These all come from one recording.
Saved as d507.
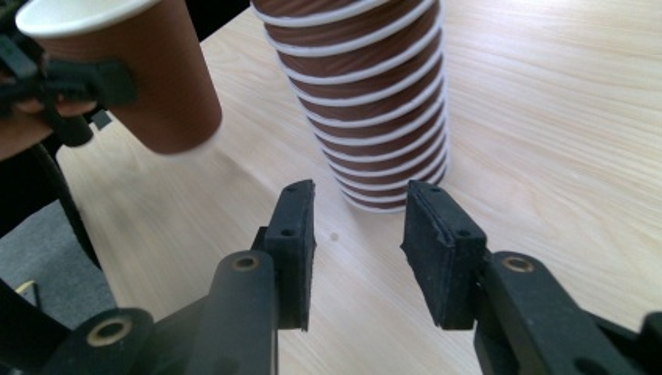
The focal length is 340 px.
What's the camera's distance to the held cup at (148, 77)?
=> 19.3cm
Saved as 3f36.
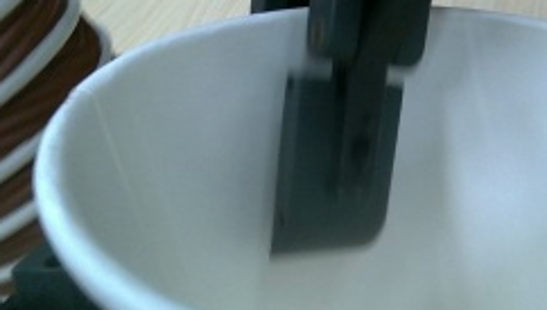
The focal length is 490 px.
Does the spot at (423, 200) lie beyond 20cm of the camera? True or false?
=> false
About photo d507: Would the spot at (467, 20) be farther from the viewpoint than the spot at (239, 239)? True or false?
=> true
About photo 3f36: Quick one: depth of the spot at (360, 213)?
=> 9.2cm
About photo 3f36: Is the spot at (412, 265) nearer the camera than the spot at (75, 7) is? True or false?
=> true
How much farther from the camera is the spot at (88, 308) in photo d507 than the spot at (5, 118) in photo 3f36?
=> 100.5cm
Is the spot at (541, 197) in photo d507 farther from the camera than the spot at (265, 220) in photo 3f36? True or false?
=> true
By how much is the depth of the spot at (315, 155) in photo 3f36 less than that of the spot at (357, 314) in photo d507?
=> 12.2cm
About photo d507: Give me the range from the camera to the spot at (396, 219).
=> 23.5cm
